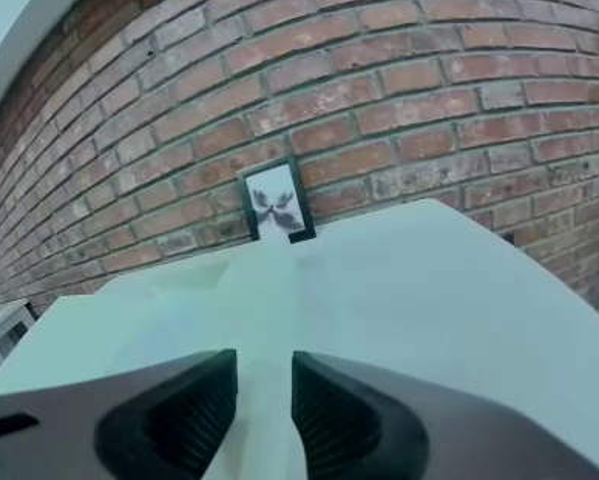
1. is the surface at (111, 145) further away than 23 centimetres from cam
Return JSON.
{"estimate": true}
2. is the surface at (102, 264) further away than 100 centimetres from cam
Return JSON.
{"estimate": false}
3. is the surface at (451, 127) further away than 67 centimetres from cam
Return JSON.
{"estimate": false}
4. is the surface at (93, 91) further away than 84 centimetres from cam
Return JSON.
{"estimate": false}
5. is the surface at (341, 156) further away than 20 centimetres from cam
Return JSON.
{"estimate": true}
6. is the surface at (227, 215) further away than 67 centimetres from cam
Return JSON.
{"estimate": false}
